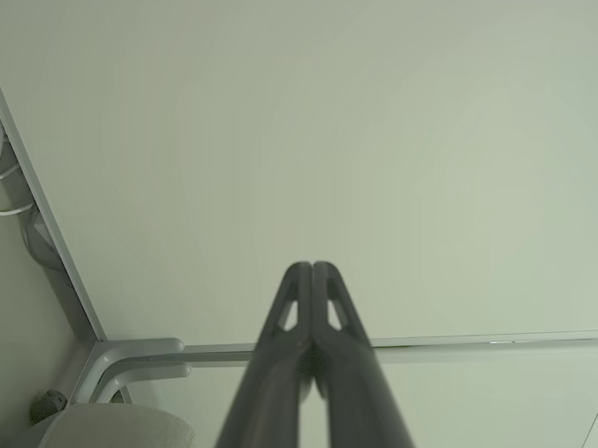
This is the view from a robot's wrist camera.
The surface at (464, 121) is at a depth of 0.65 meters.
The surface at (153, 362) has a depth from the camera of 0.95 meters.
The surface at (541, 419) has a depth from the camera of 0.98 meters.
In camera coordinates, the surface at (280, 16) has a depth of 0.59 meters.
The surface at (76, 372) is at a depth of 0.93 meters.
